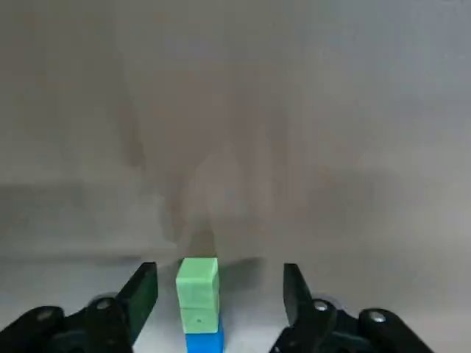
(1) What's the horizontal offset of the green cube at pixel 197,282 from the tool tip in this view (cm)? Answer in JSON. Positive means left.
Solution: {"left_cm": 1.1}
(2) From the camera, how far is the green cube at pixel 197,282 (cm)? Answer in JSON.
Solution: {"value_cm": 14.3}
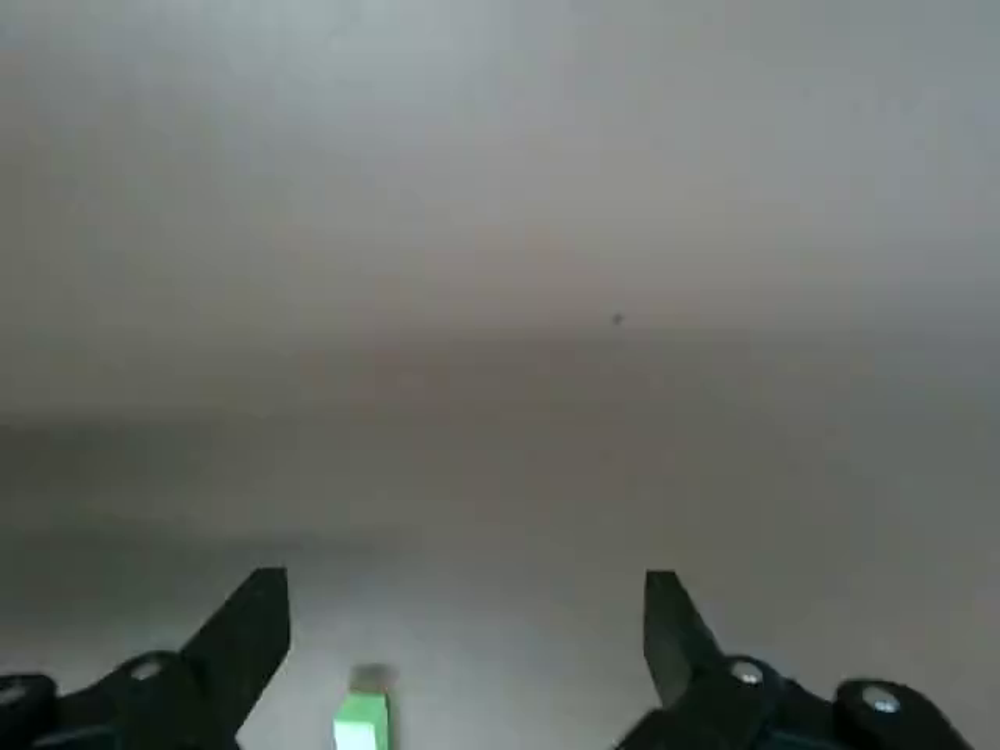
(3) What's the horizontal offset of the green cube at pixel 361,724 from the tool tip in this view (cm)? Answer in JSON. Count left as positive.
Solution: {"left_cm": 6.2}
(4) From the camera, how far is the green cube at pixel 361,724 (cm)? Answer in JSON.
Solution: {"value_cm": 29.3}
